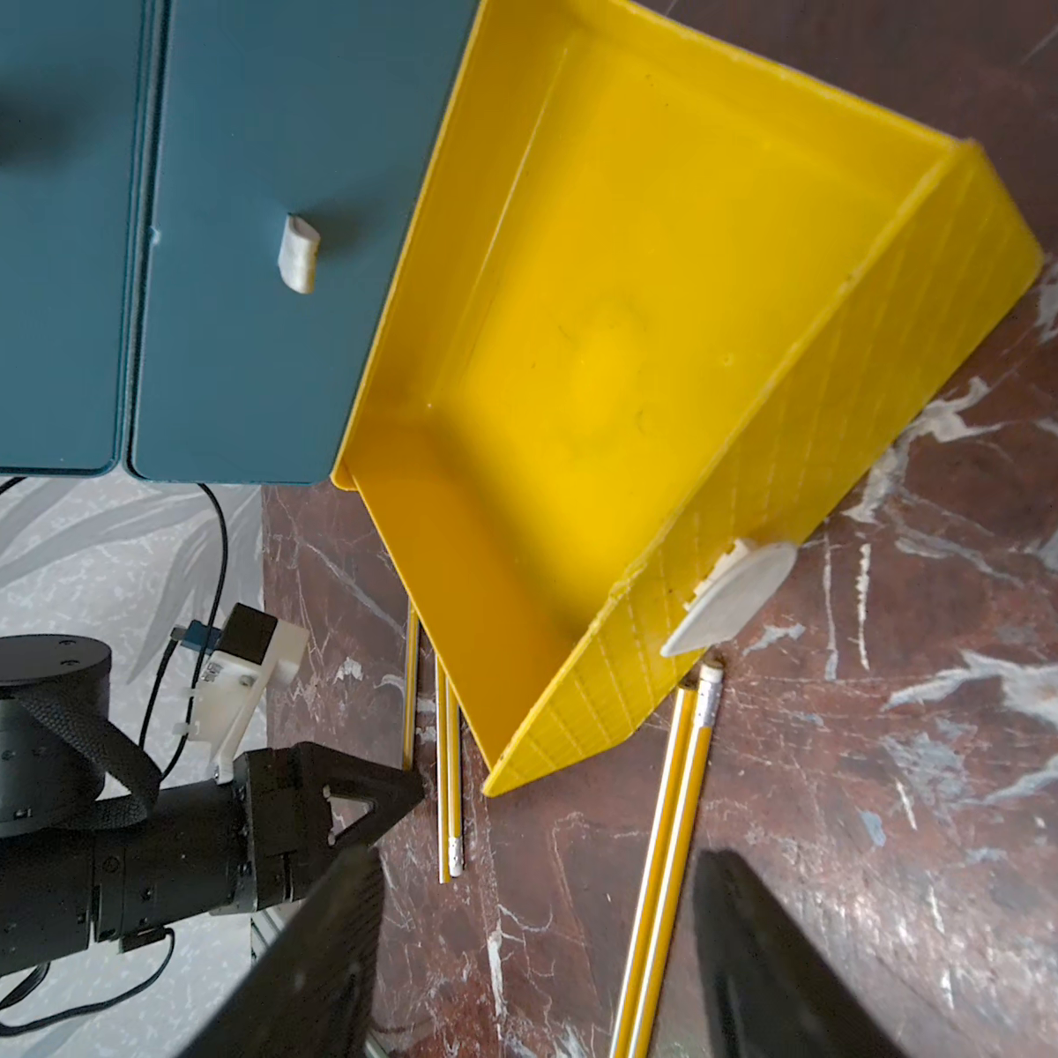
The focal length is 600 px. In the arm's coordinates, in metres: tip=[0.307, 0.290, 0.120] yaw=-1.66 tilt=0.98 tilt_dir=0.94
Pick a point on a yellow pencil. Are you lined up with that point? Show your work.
Yellow pencil: at (688, 692)
Where the gripper would land if lowered straight down: (860, 726)
Error right in the image ≈ -0.053 m
Error up in the image ≈ -0.001 m
Image right, in the arm's axes = (cos(yaw), sin(yaw)) = (cos(-1.66), sin(-1.66)) = (-0.089, -0.996)
Image up, in the arm's axes = (-sin(yaw), cos(yaw)) = (0.996, -0.089)
Move = error right × image right + error up × image up = -0.053 × (-0.089, -0.996) + (-0.001) × (0.996, -0.089) = (0.004, 0.053) m
Goal = tip + move = (0.307, 0.290) + (0.004, 0.053) = (0.311, 0.343) m
Distance to move = √(0.004² + 0.053²) = 0.053 m
Lined up (within 0.02 m)? 0.053 ≥ 0.02, so no
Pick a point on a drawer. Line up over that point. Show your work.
Drawer: at (305, 93)
Where the gripper would land if lowered straight down: (860, 726)
Error right in the image ≈ -0.093 m
Error up in the image ≈ 0.159 m
Image right, in the arm's axes = (cos(yaw), sin(yaw)) = (cos(-1.66), sin(-1.66)) = (-0.089, -0.996)
Image up, in the arm's axes = (-sin(yaw), cos(yaw)) = (0.996, -0.089)
Move = error right × image right + error up × image up = -0.093 × (-0.089, -0.996) + 0.159 × (0.996, -0.089) = (0.167, 0.078) m
Goal = tip + move = (0.307, 0.290) + (0.167, 0.078) = (0.474, 0.368) m
Distance to move = √(0.167² + 0.078²) = 0.184 m
Lined up already (within 0.02 m)? 0.184 ≥ 0.02, so no
